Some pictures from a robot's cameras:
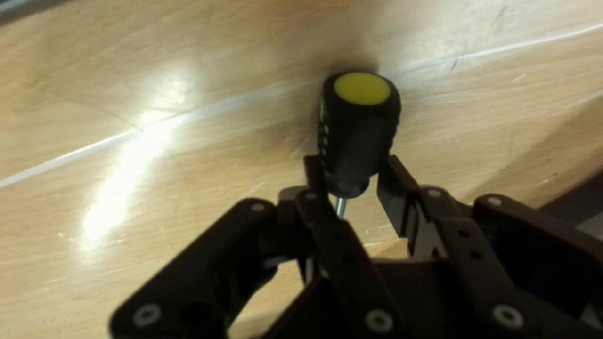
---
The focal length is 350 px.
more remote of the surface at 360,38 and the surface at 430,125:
The surface at 430,125.
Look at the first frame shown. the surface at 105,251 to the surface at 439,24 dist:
21.9 cm.
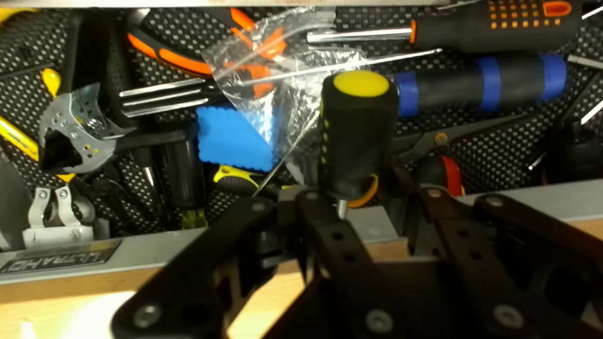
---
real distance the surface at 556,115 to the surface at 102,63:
40.4 cm.
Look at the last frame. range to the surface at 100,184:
34.2 cm.
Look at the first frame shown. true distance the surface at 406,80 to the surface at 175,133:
11.0 cm.
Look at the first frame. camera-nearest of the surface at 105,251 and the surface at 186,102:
The surface at 186,102.
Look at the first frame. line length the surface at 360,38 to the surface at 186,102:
7.8 cm.
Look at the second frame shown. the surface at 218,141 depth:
31.7 cm.
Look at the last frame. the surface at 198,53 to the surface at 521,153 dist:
31.8 cm.
